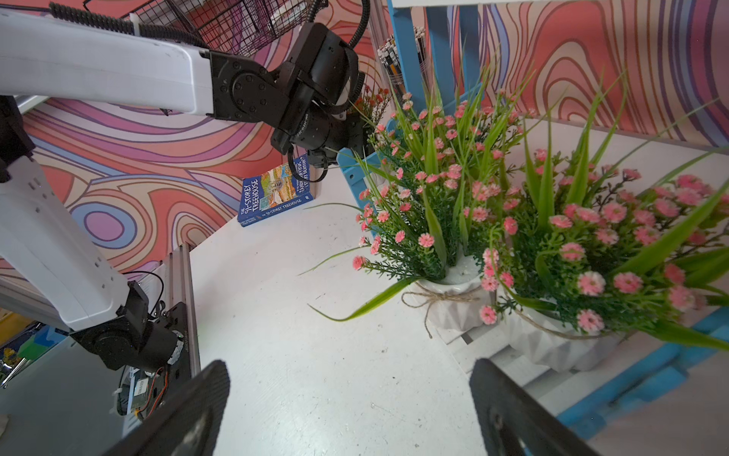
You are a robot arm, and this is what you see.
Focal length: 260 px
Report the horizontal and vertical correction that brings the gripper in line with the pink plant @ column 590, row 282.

right: 4.7 inches, up: 0.3 inches

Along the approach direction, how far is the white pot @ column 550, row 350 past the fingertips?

about 3.2 inches

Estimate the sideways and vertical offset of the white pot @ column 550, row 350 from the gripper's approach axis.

right: 6.3 inches, down: 3.4 inches

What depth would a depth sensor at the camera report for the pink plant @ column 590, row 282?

about 5.1 inches

